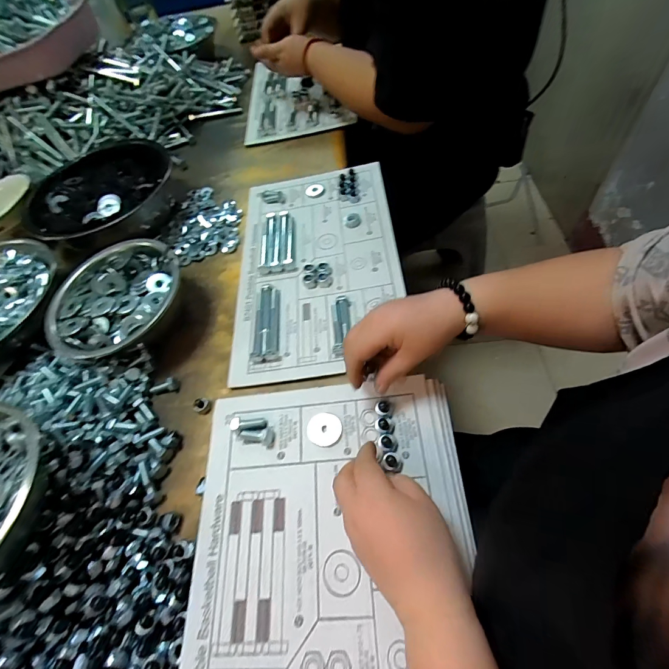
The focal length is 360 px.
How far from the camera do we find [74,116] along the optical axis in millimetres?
725

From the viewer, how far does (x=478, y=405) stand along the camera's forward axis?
542 millimetres

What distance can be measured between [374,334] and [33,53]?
91.4cm

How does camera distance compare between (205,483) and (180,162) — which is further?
(180,162)

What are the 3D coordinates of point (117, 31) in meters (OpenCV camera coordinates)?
(-0.568, -0.792, 0.930)

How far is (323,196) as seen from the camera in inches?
23.04

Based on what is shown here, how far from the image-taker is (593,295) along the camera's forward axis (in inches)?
11.77

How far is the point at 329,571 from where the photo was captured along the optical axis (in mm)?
292

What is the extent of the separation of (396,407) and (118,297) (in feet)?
1.20

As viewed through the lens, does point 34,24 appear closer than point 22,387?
No

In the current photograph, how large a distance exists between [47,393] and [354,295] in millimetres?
375

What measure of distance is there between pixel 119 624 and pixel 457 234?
90.9 cm

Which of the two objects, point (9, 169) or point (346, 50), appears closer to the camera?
point (346, 50)

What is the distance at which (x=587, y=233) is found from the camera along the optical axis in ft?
4.33

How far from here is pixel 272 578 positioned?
0.977 ft

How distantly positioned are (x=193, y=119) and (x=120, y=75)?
6.15 inches

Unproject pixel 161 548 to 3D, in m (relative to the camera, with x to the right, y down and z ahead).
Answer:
(-0.161, 0.200, 0.332)

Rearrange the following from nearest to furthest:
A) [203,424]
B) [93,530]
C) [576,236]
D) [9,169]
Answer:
1. [93,530]
2. [203,424]
3. [9,169]
4. [576,236]

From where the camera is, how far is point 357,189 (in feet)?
1.88

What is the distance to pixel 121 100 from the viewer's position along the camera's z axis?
0.71 m

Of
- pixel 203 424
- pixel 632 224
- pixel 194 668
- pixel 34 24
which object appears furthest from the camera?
pixel 632 224

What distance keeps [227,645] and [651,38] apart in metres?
1.52

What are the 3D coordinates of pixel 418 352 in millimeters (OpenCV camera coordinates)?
(73, 15, 307)
